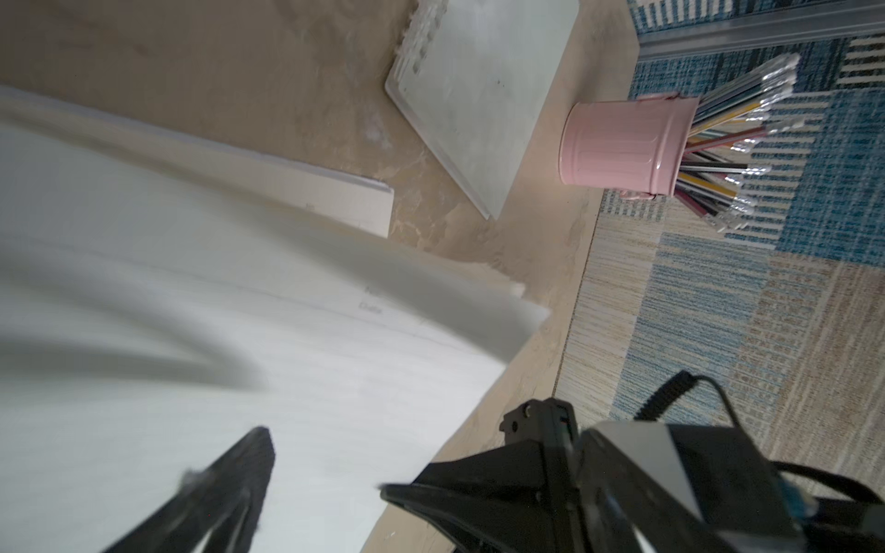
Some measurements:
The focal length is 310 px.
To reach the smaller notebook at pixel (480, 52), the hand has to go right.
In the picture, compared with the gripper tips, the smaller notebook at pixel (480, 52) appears higher.
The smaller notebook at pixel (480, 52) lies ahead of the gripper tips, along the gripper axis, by 7 inches.
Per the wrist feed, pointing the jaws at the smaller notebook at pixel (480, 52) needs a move up.
